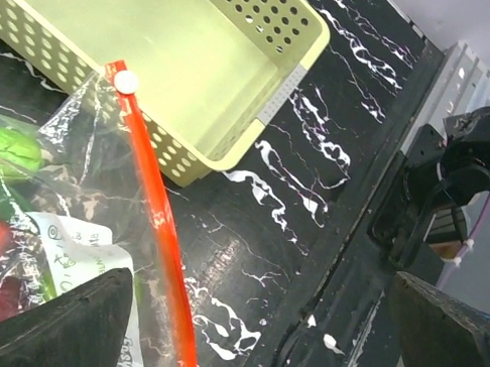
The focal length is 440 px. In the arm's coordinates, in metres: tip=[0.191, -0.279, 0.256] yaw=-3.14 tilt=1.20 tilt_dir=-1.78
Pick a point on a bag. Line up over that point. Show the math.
Bag: pixel (2, 207)
Where the gripper would land: (120, 313)
Error right in the picture ≈ -0.091 m
Error up in the picture ≈ 0.057 m
Picture right, in the arm's axes = (cos(yaw), sin(yaw)) = (cos(-3.14), sin(-3.14)) = (-1.000, -0.002)
Picture up, in the arm's axes = (-sin(yaw), cos(yaw)) = (0.002, -1.000)
Move = error right · picture right + error up · picture up = -0.091 · (-1.000, -0.002) + 0.057 · (0.002, -1.000) = (0.091, -0.057) m
New position = tip + move = (0.191, -0.279) + (0.091, -0.057) = (0.282, -0.336) m
Distance to move = √(0.091² + (-0.057)²) = 0.107 m
Lined up to begin with (within 0.02 m)? 0.107 ≥ 0.02, so no
